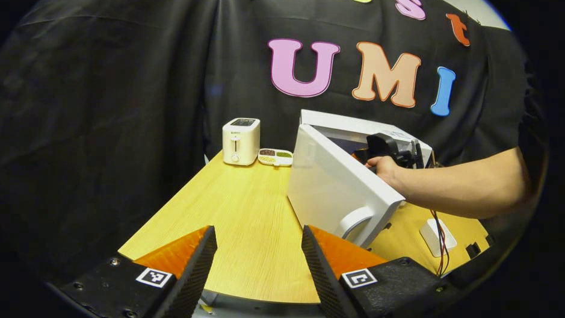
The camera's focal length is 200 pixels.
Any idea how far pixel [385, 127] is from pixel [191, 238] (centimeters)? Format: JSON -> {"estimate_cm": 65.7}
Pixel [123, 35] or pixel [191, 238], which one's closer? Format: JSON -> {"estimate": "pixel [191, 238]"}
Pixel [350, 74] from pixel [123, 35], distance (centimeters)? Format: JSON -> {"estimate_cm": 88.0}
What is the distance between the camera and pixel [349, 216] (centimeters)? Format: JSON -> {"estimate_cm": 21.6}
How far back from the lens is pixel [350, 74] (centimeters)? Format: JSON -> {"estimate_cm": 72.5}
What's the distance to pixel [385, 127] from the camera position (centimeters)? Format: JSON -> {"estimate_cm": 58.7}
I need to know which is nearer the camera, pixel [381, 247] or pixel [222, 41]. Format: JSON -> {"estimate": "pixel [381, 247]"}
